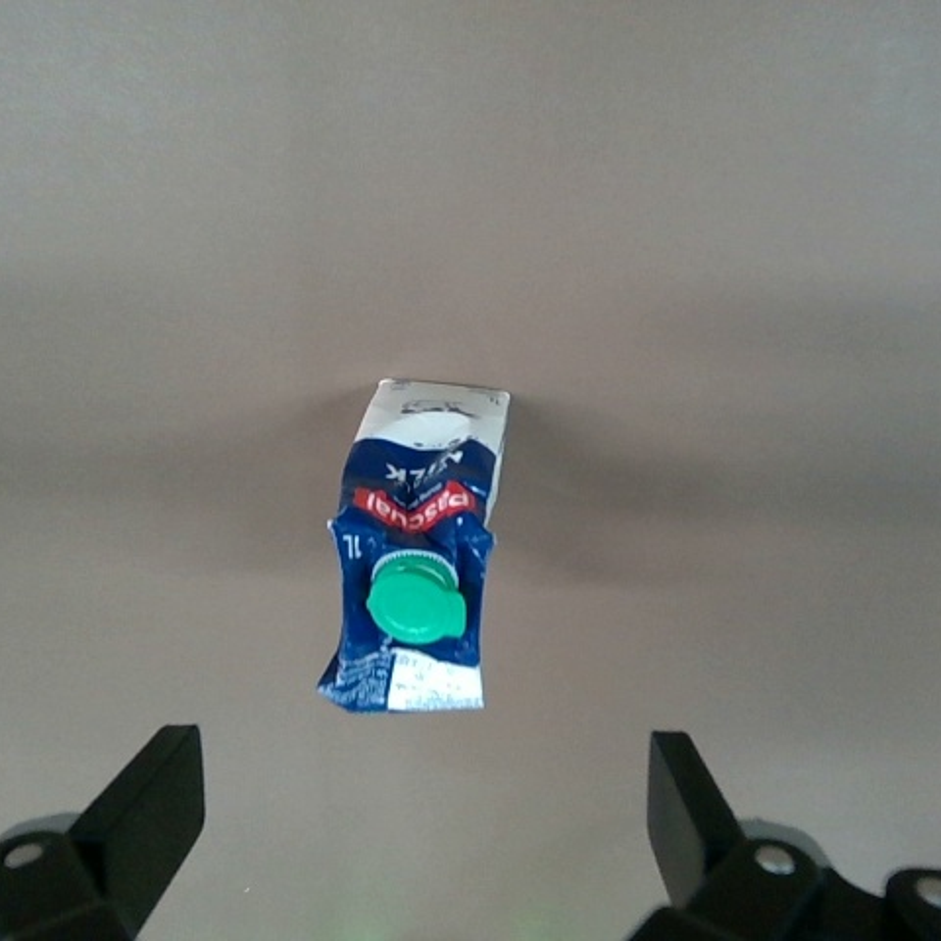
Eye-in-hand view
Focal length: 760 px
> Fingertips to the milk: how far?
[a] 0.106 m [b] 0.048 m
[a] 0.106 m
